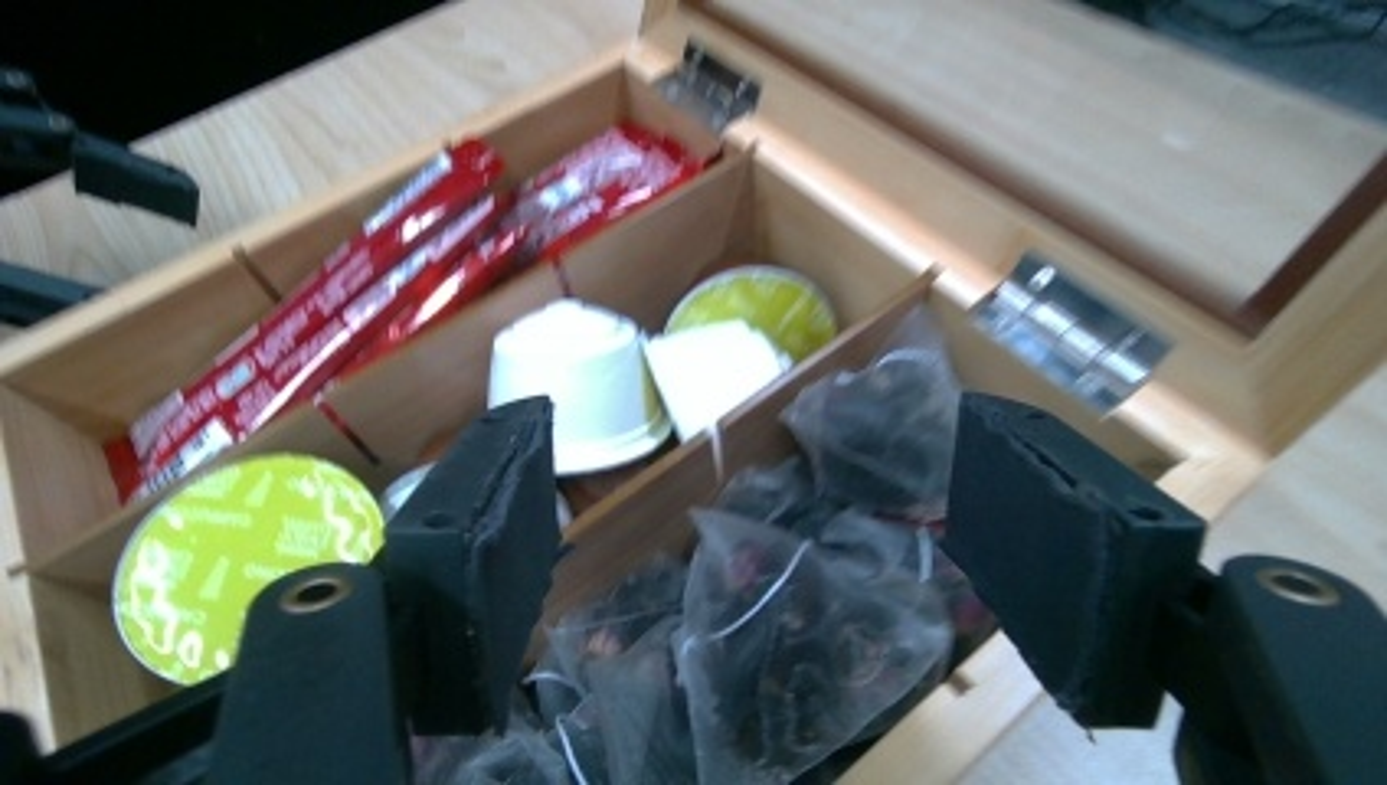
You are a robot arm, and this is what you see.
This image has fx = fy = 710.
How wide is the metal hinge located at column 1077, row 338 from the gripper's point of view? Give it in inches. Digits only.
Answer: 0.8
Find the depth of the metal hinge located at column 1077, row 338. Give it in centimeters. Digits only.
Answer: 16.2
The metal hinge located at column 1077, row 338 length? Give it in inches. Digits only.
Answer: 1.4
